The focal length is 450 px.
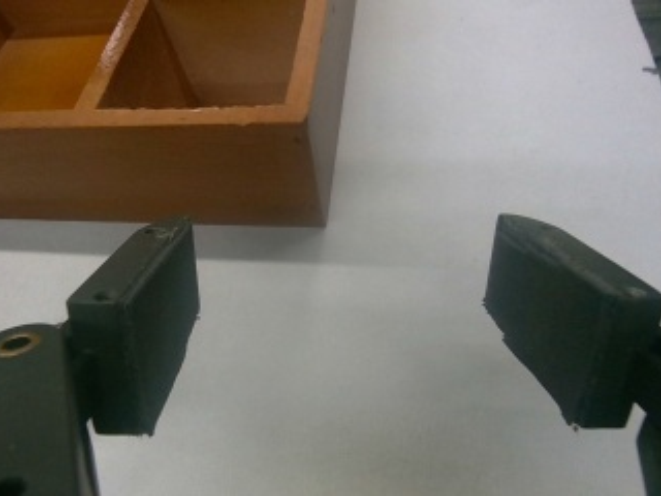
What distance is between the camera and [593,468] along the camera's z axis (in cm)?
11.7

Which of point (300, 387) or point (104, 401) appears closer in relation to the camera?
point (104, 401)

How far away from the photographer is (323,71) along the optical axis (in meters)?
0.135

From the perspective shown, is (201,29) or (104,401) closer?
(104,401)

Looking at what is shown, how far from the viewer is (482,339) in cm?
13.6

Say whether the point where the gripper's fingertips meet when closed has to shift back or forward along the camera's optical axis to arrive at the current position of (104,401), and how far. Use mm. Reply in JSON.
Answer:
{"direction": "back", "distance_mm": 44}

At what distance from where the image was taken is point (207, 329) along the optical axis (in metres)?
0.145

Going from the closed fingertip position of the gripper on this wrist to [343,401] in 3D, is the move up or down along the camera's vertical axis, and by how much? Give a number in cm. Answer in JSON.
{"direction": "down", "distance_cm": 3.8}

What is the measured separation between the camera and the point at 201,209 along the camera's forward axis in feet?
0.509

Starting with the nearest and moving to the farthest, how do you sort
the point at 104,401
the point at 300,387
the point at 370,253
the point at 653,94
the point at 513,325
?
1. the point at 104,401
2. the point at 513,325
3. the point at 300,387
4. the point at 370,253
5. the point at 653,94

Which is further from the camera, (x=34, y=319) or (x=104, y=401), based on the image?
(x=34, y=319)

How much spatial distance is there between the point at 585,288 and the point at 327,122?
99 mm

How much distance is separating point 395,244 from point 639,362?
0.089 meters

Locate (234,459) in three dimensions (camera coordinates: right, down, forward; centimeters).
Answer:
(-2.7, 6.0, 12.5)

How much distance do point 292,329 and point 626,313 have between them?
9.4 cm

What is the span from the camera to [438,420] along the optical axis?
0.125 metres

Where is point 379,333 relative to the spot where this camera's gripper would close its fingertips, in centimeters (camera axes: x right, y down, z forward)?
(1.1, 2.0, 2.7)

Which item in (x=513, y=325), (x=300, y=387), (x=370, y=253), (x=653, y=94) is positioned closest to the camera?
(x=513, y=325)

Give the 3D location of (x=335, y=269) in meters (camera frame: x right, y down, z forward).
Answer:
(0.002, 0.007, 0.151)

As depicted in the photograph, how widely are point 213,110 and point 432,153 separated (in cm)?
8.8

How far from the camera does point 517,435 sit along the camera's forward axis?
122 mm

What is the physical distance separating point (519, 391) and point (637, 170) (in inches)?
3.63

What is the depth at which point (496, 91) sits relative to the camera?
7.27 inches

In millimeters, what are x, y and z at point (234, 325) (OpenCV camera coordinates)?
(-31, 25, 145)

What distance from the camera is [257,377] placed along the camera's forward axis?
5.35 inches

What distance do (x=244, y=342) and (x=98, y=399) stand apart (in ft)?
0.241

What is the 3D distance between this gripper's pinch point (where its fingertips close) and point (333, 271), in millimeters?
39
